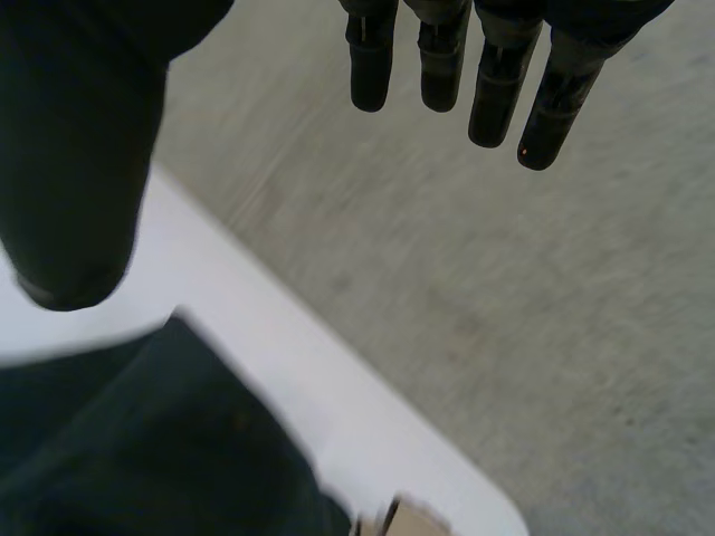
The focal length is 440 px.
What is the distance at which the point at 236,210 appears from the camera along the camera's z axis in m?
0.734

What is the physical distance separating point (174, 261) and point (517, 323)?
477mm

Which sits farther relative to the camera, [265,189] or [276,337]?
[265,189]

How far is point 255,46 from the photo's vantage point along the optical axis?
2.255 feet

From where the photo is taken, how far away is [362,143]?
661mm

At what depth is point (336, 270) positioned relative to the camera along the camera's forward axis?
0.697m

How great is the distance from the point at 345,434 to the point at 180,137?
55.4 centimetres

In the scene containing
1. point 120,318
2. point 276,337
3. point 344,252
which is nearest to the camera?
point 120,318

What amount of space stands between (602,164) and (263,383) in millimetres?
511

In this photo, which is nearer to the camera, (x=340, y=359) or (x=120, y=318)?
(x=120, y=318)

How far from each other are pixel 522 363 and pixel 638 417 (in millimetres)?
167

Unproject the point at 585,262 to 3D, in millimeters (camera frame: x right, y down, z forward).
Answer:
(316, -2, 596)

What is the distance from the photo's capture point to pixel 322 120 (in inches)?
26.51

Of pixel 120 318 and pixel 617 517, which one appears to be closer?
pixel 120 318

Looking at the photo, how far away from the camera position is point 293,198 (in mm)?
703

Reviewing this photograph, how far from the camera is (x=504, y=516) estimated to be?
2.002ft

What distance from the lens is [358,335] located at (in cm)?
70.1

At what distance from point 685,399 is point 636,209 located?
0.864 feet

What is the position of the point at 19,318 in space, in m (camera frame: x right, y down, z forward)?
(-0.263, 0.043, 0.343)

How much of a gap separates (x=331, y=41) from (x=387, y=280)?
36.9 centimetres

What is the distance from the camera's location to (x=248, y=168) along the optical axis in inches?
28.24

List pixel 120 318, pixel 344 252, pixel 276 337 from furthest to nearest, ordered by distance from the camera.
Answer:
pixel 344 252 > pixel 276 337 > pixel 120 318

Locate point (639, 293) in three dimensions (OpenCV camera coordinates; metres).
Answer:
(0.382, 0.038, 0.583)
